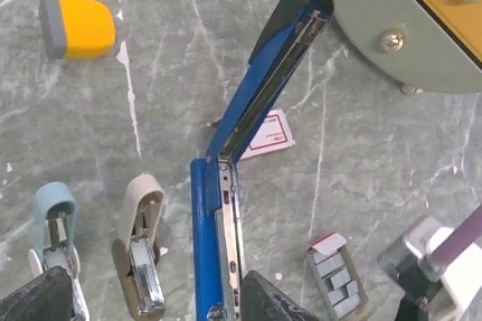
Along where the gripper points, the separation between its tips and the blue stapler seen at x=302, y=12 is 20.4 cm.
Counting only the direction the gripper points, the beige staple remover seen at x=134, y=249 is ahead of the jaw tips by 12.0 cm.
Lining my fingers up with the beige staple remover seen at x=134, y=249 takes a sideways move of 2.3 cm left.
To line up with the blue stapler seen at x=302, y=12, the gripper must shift right.
